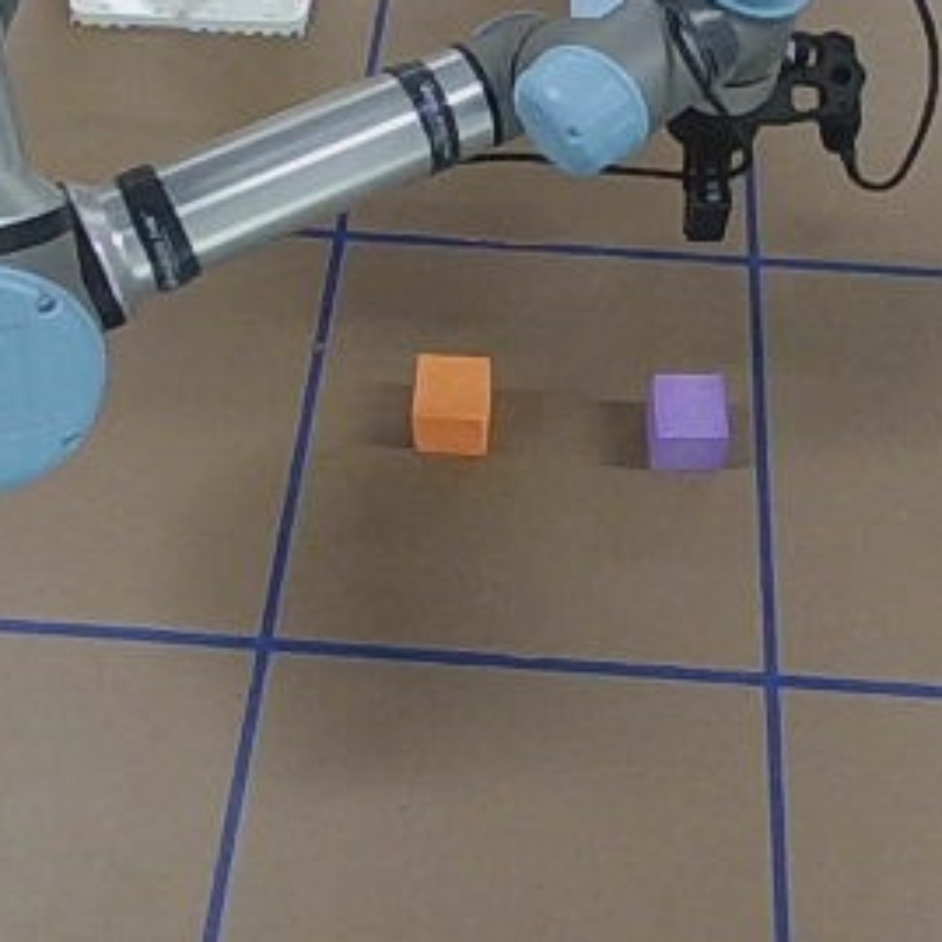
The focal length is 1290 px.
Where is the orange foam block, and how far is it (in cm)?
(453, 393), 107.6 cm
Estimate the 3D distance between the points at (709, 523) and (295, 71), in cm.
64.7
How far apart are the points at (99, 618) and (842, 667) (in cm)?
58.8
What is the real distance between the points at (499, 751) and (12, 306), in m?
0.553
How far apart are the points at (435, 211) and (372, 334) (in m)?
0.151
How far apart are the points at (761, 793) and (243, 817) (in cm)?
38.1
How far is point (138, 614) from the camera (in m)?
1.032
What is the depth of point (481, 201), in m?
1.274
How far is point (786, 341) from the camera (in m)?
1.181
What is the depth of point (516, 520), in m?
1.080
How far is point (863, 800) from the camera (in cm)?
95.4
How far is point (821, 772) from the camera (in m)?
0.965
